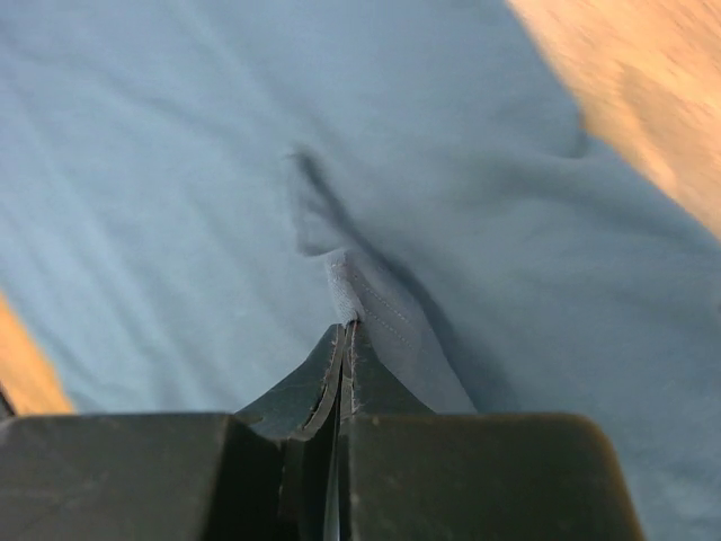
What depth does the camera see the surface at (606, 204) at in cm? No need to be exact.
16
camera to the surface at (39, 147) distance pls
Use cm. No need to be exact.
29
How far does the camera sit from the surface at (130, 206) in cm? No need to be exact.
26
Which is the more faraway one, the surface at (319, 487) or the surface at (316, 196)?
surface at (316, 196)
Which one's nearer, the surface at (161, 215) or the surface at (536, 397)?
surface at (536, 397)
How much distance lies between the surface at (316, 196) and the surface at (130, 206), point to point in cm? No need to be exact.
13
